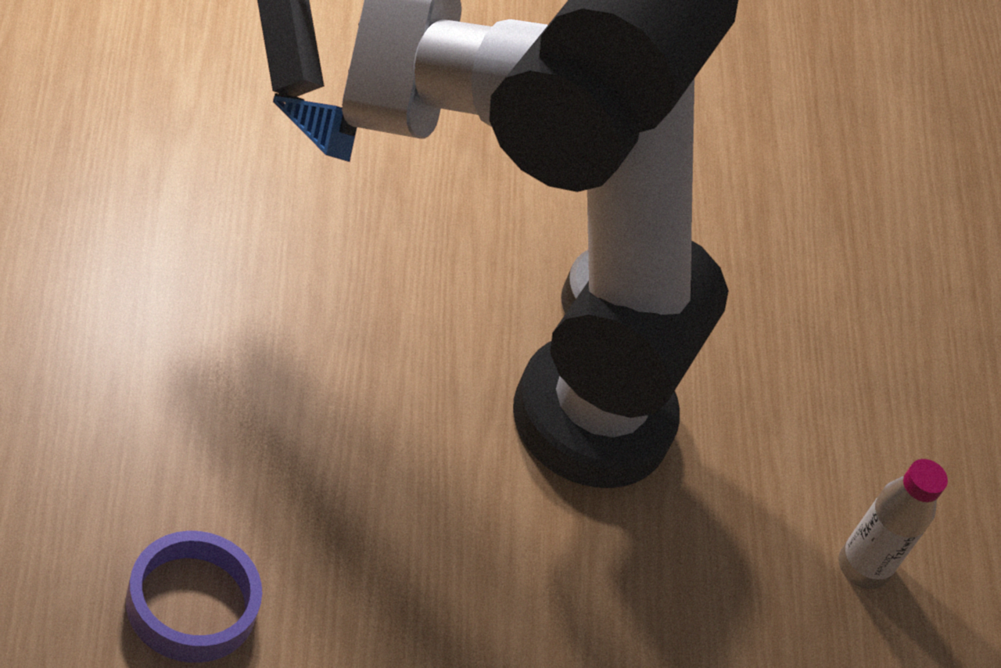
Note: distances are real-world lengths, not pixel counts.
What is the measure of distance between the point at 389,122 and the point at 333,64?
0.370 metres

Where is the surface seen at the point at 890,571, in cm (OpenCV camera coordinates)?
(29.8, 18.2, 175.3)

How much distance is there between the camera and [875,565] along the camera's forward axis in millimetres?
1745

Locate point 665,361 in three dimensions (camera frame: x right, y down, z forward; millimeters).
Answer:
(117, 20, 1635)

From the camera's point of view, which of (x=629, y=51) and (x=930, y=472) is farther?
(x=930, y=472)

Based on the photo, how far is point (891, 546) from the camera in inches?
67.81

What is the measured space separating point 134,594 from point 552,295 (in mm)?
463

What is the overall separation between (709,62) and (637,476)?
1.594ft

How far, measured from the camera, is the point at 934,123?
6.917 ft

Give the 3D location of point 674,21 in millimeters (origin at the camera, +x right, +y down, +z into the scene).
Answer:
(111, -200, 1464)

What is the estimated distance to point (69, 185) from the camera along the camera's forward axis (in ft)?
5.941

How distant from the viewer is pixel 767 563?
176.1 cm

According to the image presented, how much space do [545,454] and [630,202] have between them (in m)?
0.262

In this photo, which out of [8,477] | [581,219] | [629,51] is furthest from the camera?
[581,219]

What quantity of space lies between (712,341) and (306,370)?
0.345m

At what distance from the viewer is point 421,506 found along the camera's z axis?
1.712 metres

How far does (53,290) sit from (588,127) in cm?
48.0

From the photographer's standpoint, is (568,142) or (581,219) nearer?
(568,142)

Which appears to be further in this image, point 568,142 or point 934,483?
point 934,483

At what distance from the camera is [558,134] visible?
1515mm

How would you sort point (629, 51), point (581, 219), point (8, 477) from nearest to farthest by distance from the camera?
point (629, 51) < point (8, 477) < point (581, 219)

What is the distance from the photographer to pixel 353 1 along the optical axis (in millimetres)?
2013

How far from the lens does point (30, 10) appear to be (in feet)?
6.273
